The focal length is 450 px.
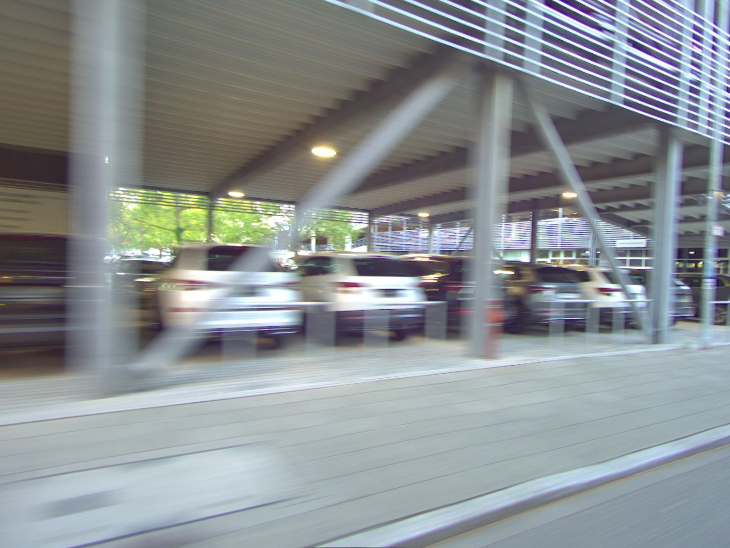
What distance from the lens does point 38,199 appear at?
647 inches

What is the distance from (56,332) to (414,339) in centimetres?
541

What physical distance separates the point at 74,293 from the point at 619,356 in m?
7.73

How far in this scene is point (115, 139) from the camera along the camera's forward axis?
435cm

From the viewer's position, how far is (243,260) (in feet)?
16.7

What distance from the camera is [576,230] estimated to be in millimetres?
33449

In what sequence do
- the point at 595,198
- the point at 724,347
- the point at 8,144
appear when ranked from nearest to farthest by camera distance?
the point at 724,347 < the point at 8,144 < the point at 595,198

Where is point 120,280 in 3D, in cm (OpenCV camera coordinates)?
(-246, 6, 447)

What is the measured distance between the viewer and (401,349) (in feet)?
23.1

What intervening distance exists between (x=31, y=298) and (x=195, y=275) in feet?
5.87

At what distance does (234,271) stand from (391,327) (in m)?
4.20

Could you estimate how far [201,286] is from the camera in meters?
5.88

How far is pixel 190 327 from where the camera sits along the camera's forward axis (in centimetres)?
493

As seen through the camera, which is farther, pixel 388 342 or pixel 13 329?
pixel 388 342

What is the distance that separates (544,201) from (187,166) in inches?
710

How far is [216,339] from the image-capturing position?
7.47 m

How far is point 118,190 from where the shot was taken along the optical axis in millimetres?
4279

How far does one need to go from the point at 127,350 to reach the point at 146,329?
217cm

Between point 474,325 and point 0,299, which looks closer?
point 0,299

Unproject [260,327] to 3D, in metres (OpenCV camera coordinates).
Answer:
(-1.46, 0.72, 6.24)

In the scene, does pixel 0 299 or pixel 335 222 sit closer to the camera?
pixel 0 299

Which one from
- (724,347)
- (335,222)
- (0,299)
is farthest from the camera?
(335,222)

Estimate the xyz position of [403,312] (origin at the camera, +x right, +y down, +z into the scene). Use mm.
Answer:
(644, 623, 7604)
